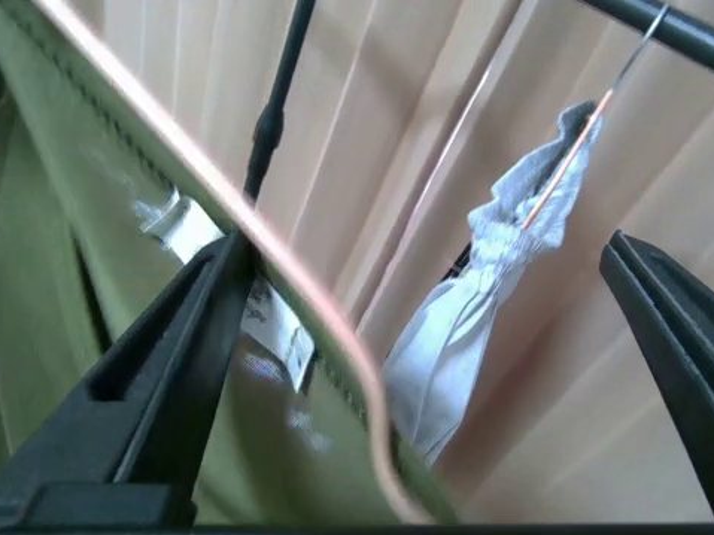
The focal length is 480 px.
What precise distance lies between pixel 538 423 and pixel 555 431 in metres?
0.028

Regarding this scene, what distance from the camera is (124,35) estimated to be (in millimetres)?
1065

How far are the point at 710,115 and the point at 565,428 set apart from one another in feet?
1.631

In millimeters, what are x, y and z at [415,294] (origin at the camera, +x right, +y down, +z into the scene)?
(105, 48, 854)

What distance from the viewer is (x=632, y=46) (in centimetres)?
48.8

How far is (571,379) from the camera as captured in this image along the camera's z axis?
2.305 ft

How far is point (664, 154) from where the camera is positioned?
51.1 cm

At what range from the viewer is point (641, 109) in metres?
0.506

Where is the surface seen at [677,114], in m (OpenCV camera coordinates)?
(0.342, -0.164, 0.488)

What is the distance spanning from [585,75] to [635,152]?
0.105 meters

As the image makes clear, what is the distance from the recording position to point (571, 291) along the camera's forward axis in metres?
0.649

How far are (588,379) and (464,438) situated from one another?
29.9 cm

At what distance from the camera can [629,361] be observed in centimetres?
63.5

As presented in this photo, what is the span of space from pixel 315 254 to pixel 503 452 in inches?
19.78

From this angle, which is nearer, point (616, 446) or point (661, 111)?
point (661, 111)

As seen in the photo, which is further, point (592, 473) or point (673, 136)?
point (592, 473)

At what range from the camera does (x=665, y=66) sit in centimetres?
47.6

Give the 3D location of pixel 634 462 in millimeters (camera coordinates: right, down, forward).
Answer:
(417, 294, 691)

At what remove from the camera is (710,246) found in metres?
0.519

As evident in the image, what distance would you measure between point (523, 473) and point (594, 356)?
0.297 metres
